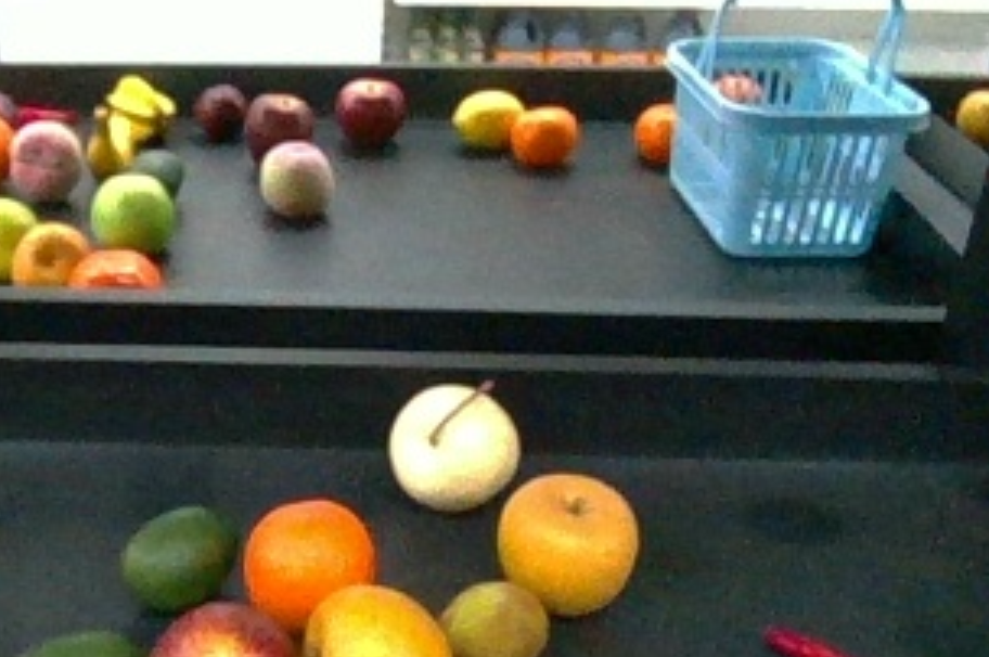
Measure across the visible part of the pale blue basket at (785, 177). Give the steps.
Actual size ≈ 26.2 cm
Opposite edges: (679, 121), (930, 114)
Apparent size = √((930 − 679)² + (121 − 114)²) = 251 px
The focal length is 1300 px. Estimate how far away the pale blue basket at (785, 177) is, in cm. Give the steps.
Depth = focal length × actual size ÷ apparent size = 1300 × 26.2 ÷ 251 = 135.7 cm
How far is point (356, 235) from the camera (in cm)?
139.5
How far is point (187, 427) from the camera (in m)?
0.968
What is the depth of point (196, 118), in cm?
172.4
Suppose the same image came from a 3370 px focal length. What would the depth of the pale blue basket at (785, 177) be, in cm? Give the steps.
Depth = focal length × actual size ÷ apparent size = 3370 × 26.2 ÷ 251 = 351.8 cm
